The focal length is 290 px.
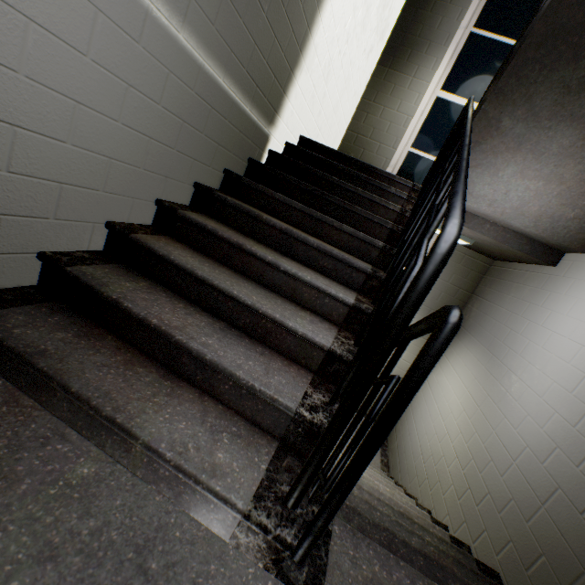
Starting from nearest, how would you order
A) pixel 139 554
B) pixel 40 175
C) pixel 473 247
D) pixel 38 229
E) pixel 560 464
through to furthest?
pixel 139 554 < pixel 40 175 < pixel 38 229 < pixel 560 464 < pixel 473 247

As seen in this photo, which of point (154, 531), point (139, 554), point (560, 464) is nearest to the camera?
point (139, 554)

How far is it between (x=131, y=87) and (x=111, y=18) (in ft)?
0.78

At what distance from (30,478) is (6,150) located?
110cm

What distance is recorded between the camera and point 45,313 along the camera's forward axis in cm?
123

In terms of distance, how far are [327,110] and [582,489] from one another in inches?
163

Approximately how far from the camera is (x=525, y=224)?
2.73 meters

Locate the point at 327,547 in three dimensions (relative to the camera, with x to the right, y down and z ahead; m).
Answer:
(0.12, 0.90, 1.03)

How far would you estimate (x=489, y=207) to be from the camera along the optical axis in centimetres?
277

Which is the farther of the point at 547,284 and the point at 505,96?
the point at 547,284

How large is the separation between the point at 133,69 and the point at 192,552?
1861 mm

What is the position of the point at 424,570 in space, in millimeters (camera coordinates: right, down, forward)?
(592, 1247, 1311)

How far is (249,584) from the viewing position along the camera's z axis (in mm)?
841

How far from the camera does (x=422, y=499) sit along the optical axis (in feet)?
10.3

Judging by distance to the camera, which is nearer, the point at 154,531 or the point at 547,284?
the point at 154,531

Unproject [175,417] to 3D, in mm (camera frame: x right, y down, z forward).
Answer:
(-414, 443, 1038)

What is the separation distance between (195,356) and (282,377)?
37 centimetres

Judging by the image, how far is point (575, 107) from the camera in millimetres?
1828

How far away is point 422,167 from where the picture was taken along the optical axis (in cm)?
476

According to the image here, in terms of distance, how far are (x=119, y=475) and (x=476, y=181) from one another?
3.18m

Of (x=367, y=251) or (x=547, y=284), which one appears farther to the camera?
(x=547, y=284)

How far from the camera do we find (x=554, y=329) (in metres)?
2.56

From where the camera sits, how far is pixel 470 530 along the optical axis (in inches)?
91.1
